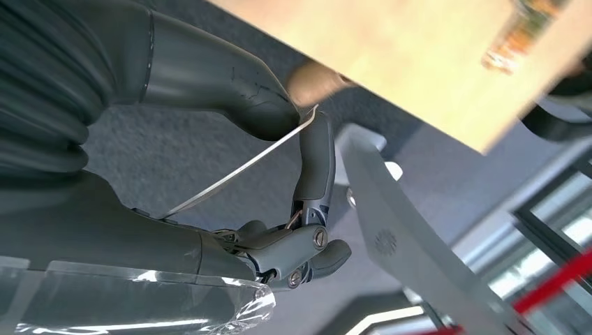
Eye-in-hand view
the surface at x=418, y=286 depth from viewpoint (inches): 38.3
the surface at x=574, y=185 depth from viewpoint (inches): 102.7
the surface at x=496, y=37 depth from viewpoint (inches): 12.1
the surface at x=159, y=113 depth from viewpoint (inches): 40.4
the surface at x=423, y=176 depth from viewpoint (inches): 75.4
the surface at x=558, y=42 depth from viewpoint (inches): 13.8
